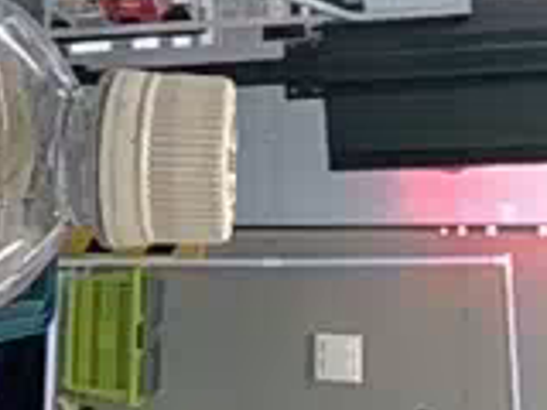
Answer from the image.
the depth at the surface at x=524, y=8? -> 1.47 m.
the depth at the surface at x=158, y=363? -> 2.12 m.
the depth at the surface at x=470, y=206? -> 2.14 m.
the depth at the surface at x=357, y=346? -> 2.12 m.
